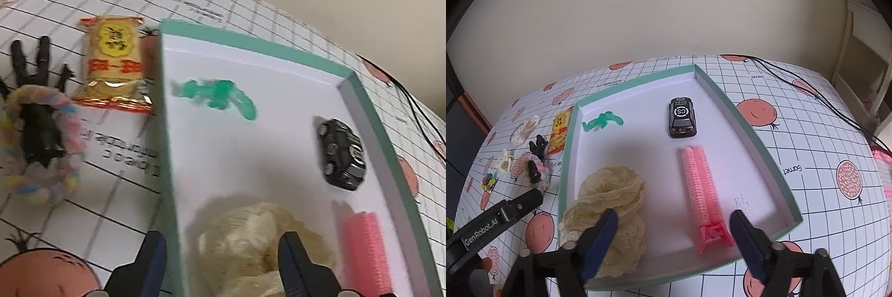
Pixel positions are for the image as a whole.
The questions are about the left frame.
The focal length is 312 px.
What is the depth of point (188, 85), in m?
0.22
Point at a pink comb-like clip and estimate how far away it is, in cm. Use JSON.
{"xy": [365, 253], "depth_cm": 21.0}
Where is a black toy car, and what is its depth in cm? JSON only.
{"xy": [343, 147], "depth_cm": 25.2}
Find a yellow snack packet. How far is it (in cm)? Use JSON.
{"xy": [114, 59], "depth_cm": 20.6}
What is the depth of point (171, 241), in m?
0.17
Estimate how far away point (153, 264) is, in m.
0.09
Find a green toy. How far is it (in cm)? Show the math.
Location: (216, 94)
Edges: (213, 109), (223, 79)
Span in pixels = sqrt((223 - 213)**2 + (109 - 79)**2) = 32 px
True span ~ 2.6 cm
Distance = focal length * true span / span in pixels = 312 * 2.6 / 32 = 25.4 cm
